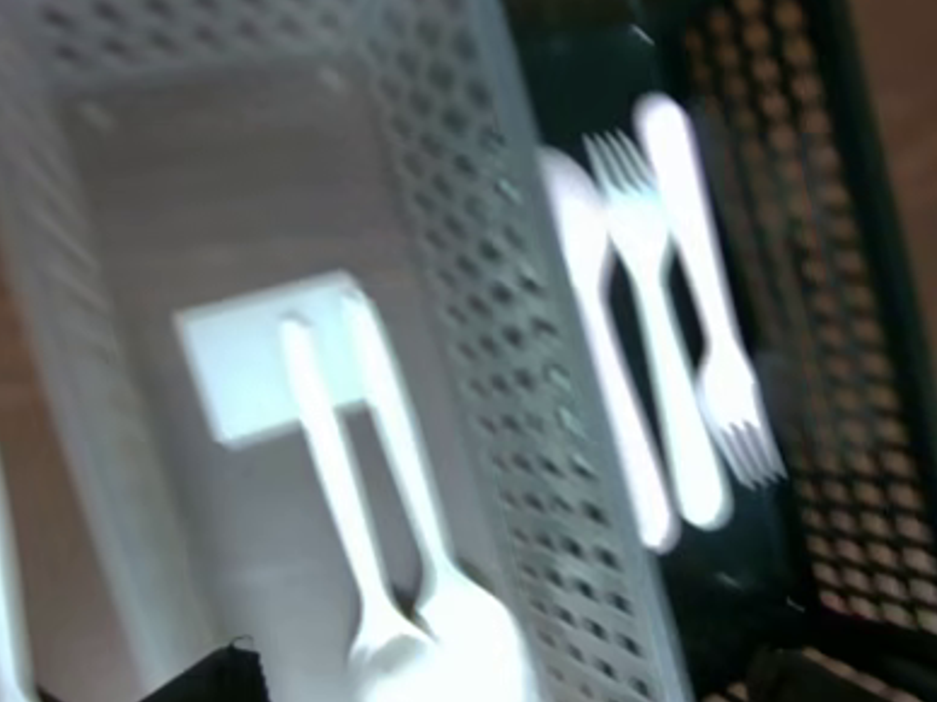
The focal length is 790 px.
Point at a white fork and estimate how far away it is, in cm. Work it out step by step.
Location: (633, 211)
Opposite edges: (613, 133), (713, 526)
Size in the image = √((713 − 613)² + (526 − 133)²) = 406 px
True size ≈ 16.1 cm
Depth = focal length × true size / size in the image = 790 × 16.1 / 406 = 31.3 cm
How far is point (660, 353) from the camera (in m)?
0.309
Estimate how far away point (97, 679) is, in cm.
24.8
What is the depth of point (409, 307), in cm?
28.3
